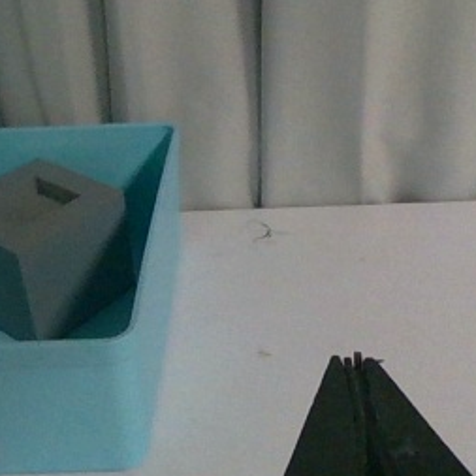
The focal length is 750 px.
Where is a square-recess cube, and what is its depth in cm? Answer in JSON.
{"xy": [38, 253], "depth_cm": 45.5}
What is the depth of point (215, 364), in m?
0.483
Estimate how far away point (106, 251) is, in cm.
50.8
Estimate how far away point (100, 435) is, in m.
0.389
